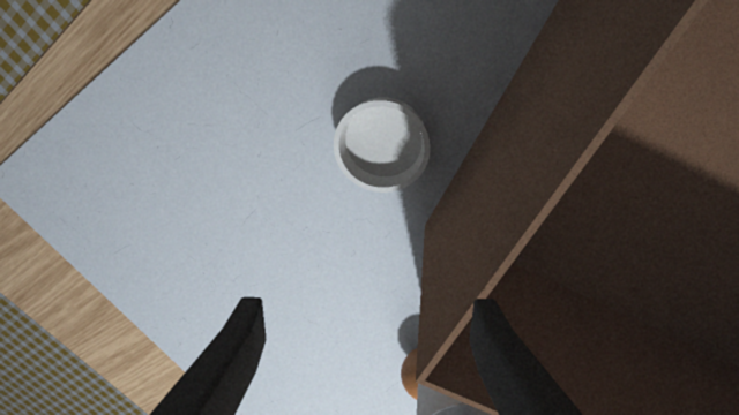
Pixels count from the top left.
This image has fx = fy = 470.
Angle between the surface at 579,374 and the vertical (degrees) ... 0
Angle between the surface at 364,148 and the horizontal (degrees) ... 0
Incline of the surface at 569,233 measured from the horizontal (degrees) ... 0
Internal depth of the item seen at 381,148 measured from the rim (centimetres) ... 1.2
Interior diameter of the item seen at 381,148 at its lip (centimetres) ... 5.1
